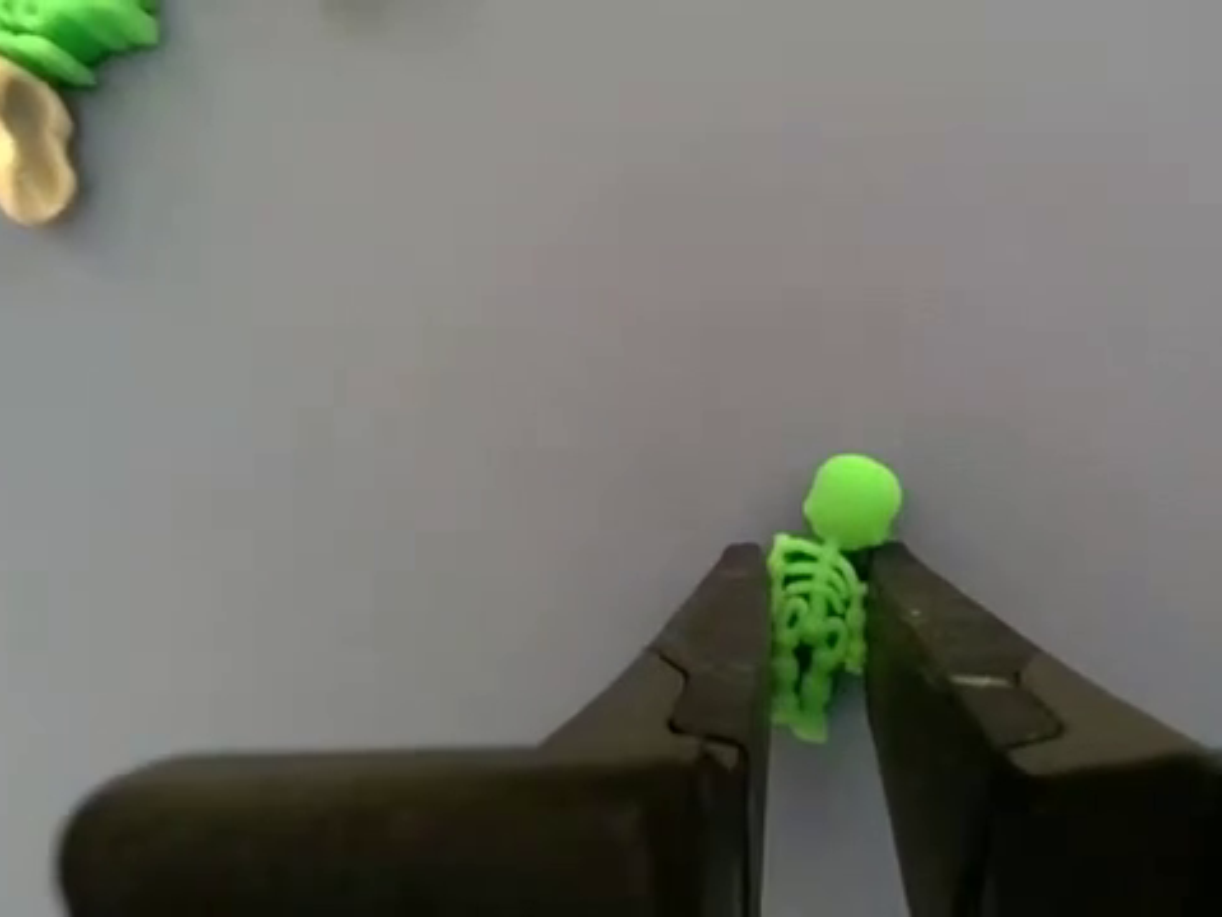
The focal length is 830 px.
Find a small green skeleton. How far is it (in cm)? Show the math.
Location: (851, 508)
Opposite edges: (790, 726), (851, 455)
Span in the image = √((851 - 790)² + (726 - 455)²) = 278 px
True span ≈ 3.4 cm
Distance = focal length · true span / span in the image = 830 · 3.4 / 278 = 10.2 cm
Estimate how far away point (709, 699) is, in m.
0.07
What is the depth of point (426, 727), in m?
0.11
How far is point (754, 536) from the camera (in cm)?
10.8
